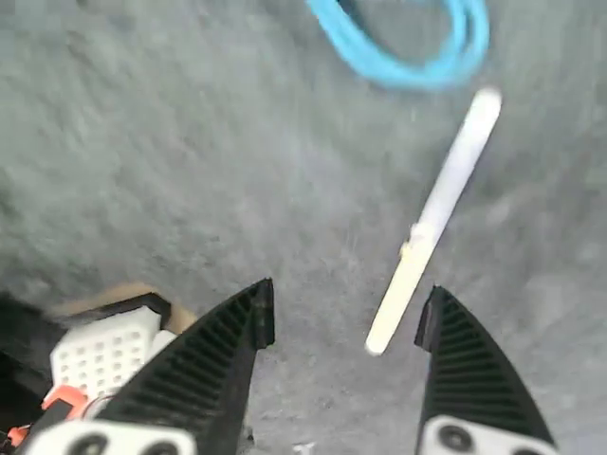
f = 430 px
The white pen is roughly 0.5 inches across.
Measured from the camera, the white pen is 8.0 inches away.
